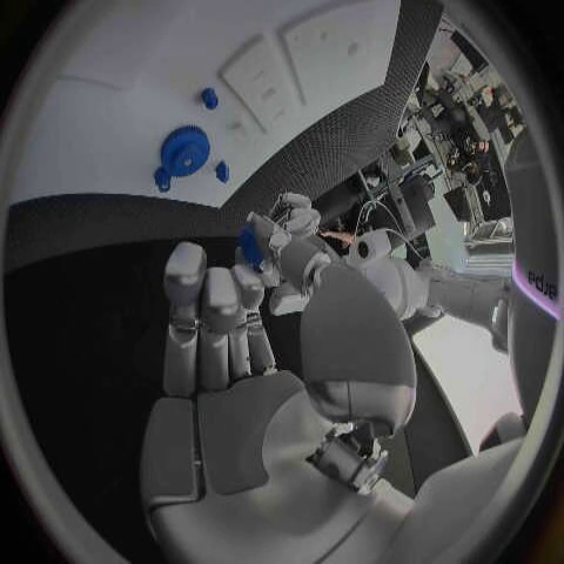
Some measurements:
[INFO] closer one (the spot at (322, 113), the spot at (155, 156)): The spot at (155, 156)
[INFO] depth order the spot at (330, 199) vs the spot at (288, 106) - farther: The spot at (330, 199)
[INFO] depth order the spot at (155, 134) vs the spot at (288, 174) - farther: The spot at (288, 174)
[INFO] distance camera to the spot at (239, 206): 0.382 metres
